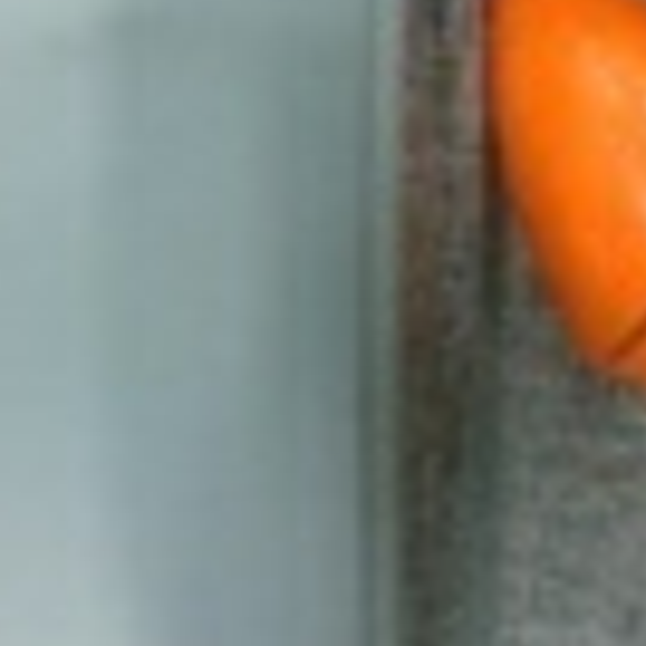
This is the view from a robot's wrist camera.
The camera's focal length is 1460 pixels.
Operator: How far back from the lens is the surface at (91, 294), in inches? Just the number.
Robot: 12
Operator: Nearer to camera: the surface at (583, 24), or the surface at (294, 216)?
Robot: surface at (583, 24)
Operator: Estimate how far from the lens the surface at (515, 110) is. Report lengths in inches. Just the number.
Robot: 7
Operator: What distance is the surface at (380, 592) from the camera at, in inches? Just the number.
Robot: 7
